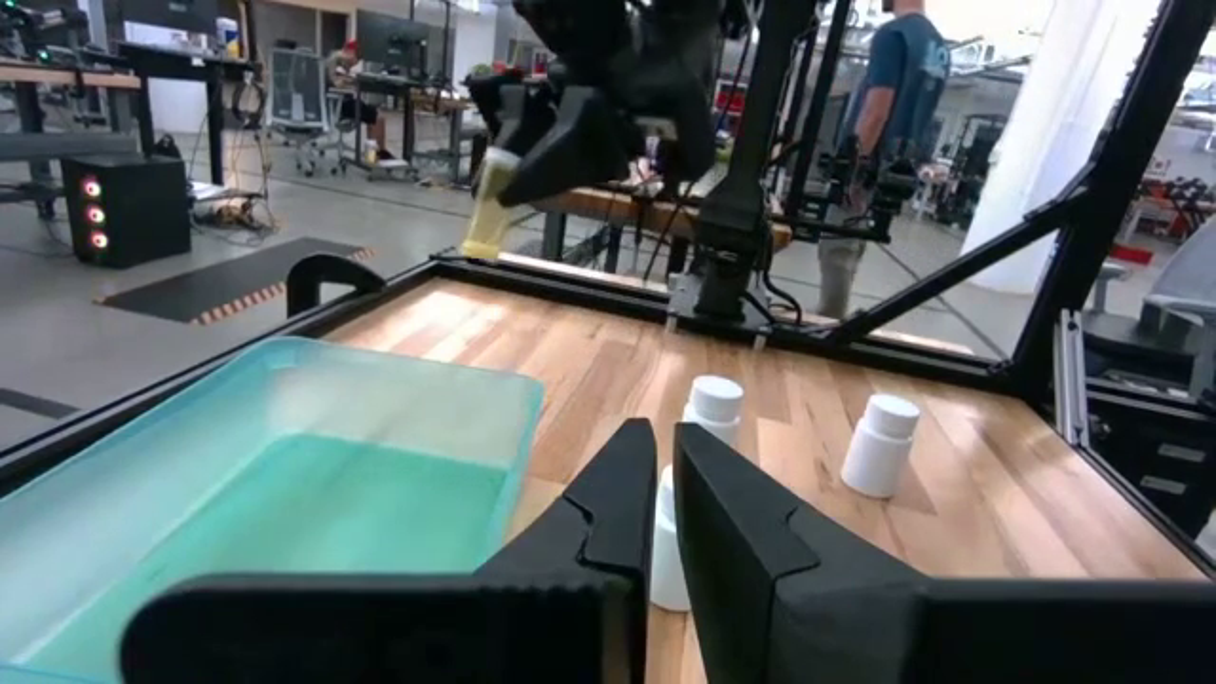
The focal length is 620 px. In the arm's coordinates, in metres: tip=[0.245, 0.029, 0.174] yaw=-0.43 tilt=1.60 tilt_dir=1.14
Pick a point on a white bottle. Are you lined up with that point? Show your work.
White bottle: at (880, 447)
Where the gripper would land if lowered vertically: below the image
Offset right in the image ≈ 0.209 m
Offset up in the image ≈ 0.312 m
Image right, in the arm's axes = (cos(yaw), sin(yaw)) = (cos(-0.43), sin(-0.43)) = (0.909, -0.417)
Image up, in the arm's axes = (-sin(yaw), cos(yaw)) = (0.417, 0.909)
Move = offset right * image right + offset up * image up = 0.209 * (0.909, -0.417) + 0.312 * (0.417, 0.909) = (0.320, 0.196) m
Goal = tip + move = (0.245, 0.029) + (0.320, 0.196) = (0.565, 0.225) m
Distance to move = sqrt(0.320^2 + 0.196^2) = 0.375 m
Lined up (within 0.02 m)? 0.375 >= 0.02, so no
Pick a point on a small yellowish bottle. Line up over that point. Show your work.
Small yellowish bottle: at (491, 217)
Where the gripper would land if lowered vertically: below the image
Offset right in the image ≈ -0.081 m
Offset up in the image ≈ 0.264 m
Image right, in the arm's axes = (cos(yaw), sin(yaw)) = (cos(-0.43), sin(-0.43)) = (0.909, -0.417)
Image up, in the arm's axes = (-sin(yaw), cos(yaw)) = (0.417, 0.909)
Move = offset right * image right + offset up * image up = -0.081 * (0.909, -0.417) + 0.264 * (0.417, 0.909) = (0.036, 0.274) m
Goal = tip + move = (0.245, 0.029) + (0.036, 0.274) = (0.281, 0.303) m
Distance to move = sqrt(0.036^2 + 0.274^2) = 0.276 m
Already lined up (within 0.02 m)? 0.276 >= 0.02, so no
